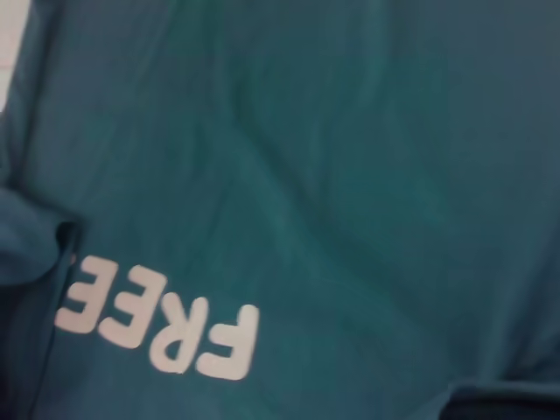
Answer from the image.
The spot at pixel <468, 100> appears at a camera distance of 14.1 inches.
The range from the camera to the spot at pixel <173, 226> is 15.2 inches.
In camera coordinates, the spot at pixel <109, 199> has a depth of 16.2 inches.
From where the picture was taken, the spot at pixel <101, 401> is about 13.6 inches away.
